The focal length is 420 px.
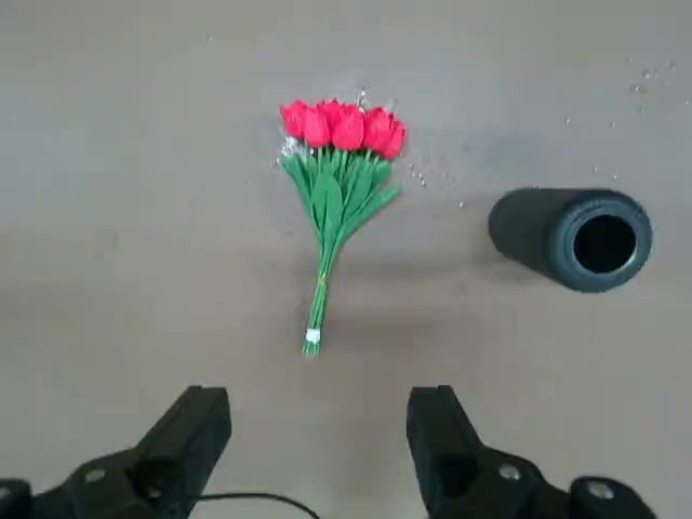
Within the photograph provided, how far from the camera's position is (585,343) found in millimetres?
581

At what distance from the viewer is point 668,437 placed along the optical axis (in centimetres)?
60.2

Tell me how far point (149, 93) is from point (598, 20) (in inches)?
22.39

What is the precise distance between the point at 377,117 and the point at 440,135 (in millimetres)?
88

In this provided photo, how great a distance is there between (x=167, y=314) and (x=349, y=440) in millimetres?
325

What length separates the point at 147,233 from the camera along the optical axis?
57.5 cm

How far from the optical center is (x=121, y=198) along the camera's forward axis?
1.860 ft

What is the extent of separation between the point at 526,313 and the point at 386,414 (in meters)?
0.246

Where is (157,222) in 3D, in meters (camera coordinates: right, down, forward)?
(-0.263, -0.057, 0.571)

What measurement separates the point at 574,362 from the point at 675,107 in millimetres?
354

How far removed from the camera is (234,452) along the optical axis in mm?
632

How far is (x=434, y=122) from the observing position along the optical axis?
534mm

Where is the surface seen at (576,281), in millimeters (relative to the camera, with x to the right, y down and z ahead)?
(207, 16, 378)

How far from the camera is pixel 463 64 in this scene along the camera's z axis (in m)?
0.519

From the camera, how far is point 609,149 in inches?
20.93

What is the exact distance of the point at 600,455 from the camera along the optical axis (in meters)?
0.612

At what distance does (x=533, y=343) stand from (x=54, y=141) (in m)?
0.710

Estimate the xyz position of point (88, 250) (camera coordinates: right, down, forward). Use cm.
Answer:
(-36.6, -1.9, 58.2)
